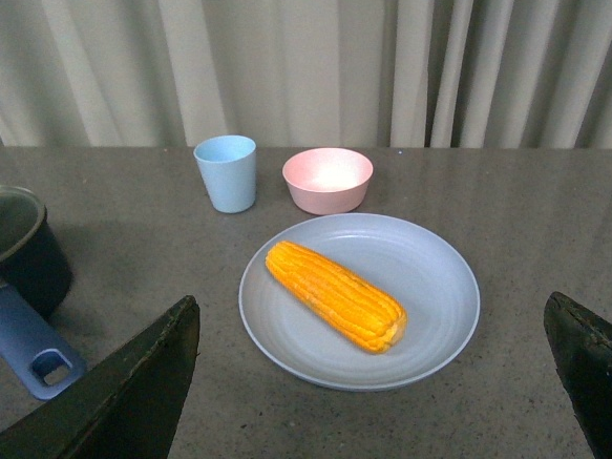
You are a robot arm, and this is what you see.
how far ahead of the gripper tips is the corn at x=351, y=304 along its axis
197 millimetres
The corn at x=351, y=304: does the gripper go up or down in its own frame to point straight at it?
down
